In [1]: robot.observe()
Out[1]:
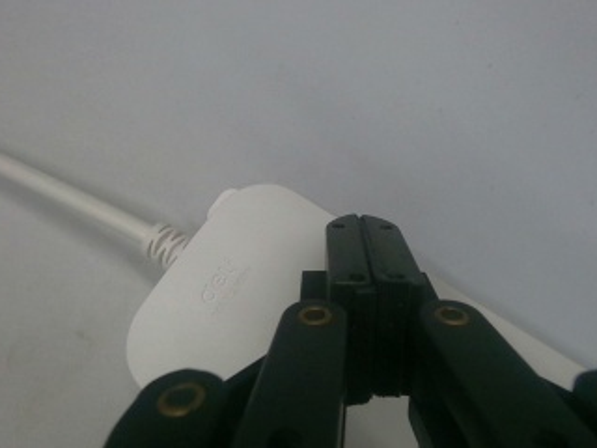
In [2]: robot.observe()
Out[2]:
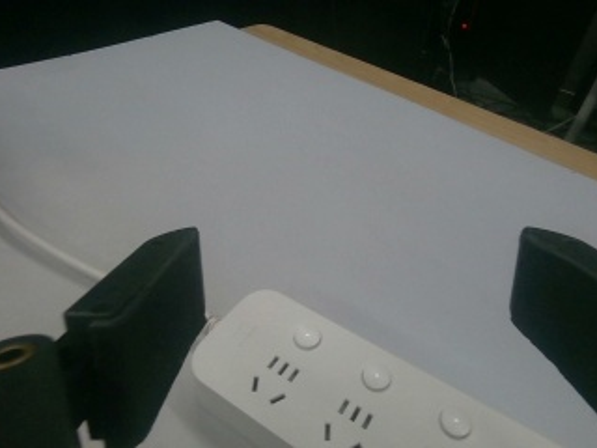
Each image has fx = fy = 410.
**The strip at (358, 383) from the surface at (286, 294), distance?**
9.3 cm.

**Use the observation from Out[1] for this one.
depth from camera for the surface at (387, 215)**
15.0 cm.

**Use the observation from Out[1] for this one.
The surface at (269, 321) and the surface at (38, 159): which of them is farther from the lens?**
The surface at (38, 159).

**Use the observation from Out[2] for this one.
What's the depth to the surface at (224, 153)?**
40.6 cm.

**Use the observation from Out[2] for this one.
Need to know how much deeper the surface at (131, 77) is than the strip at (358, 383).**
32.9 cm.

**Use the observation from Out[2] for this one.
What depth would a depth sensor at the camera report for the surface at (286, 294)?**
27.9 cm.

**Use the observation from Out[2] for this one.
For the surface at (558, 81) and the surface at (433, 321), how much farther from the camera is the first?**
130.6 cm.

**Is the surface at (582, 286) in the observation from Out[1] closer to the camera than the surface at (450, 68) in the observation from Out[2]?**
Yes.

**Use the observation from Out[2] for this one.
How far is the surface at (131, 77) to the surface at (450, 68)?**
182.2 cm.

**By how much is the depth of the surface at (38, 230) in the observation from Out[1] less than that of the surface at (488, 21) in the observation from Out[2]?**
159.8 cm.

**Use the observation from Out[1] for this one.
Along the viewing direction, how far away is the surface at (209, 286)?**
11.1 cm.

